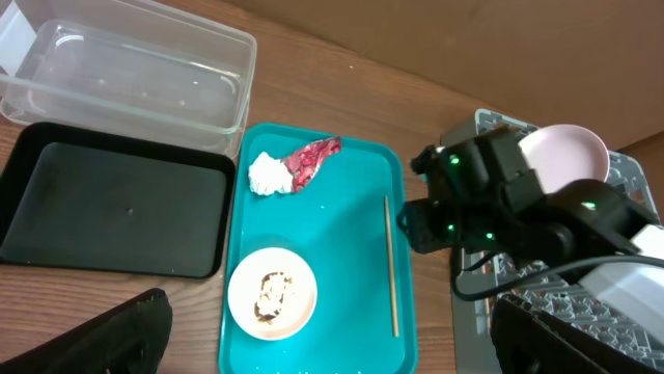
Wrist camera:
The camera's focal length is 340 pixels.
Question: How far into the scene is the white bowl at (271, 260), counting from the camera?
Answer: approximately 482 millimetres

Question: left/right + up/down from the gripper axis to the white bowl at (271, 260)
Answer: left by 88 millimetres / down by 232 millimetres

